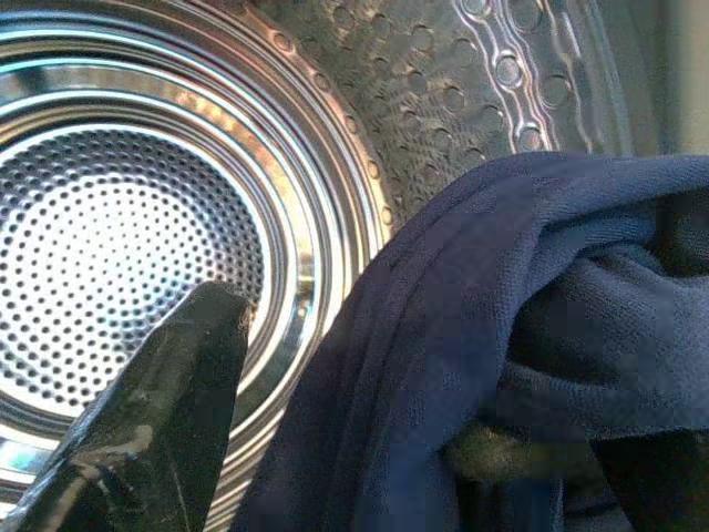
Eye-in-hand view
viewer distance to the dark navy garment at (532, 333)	7 cm
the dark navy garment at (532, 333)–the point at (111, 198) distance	49 cm
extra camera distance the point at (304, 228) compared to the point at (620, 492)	47 cm
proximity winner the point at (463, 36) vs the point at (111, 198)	the point at (463, 36)
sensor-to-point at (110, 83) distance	44 cm
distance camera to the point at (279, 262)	55 cm
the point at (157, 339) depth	7 cm
